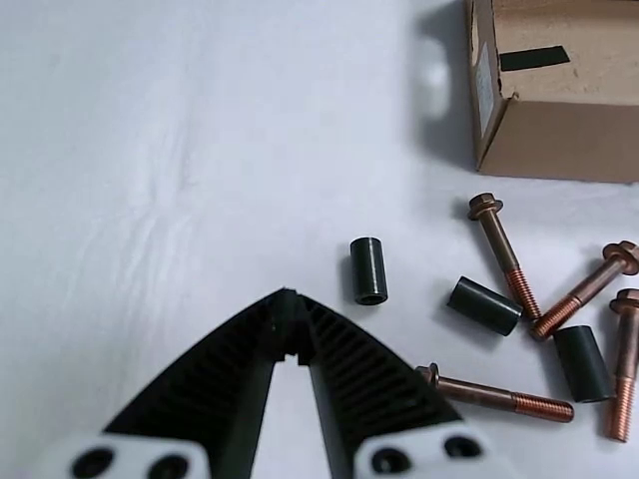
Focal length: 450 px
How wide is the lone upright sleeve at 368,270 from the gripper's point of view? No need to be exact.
2 cm.
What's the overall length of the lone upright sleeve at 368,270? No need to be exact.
4 cm.
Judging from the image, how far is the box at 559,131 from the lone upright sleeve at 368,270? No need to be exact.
13 cm.
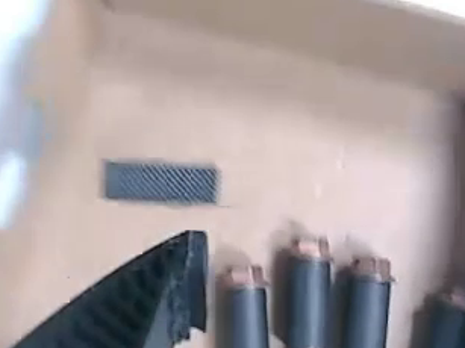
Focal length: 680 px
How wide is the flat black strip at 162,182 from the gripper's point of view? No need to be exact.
2 cm.
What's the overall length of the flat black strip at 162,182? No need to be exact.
5 cm.
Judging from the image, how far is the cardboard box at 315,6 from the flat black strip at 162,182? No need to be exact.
10 cm.
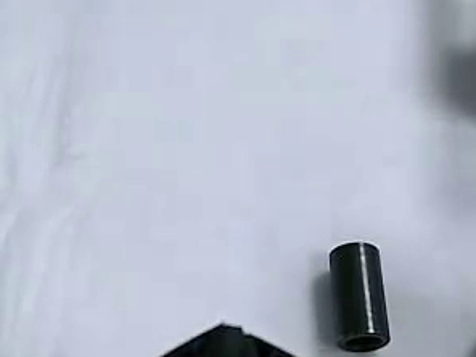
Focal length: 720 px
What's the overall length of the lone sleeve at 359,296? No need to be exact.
4 cm.
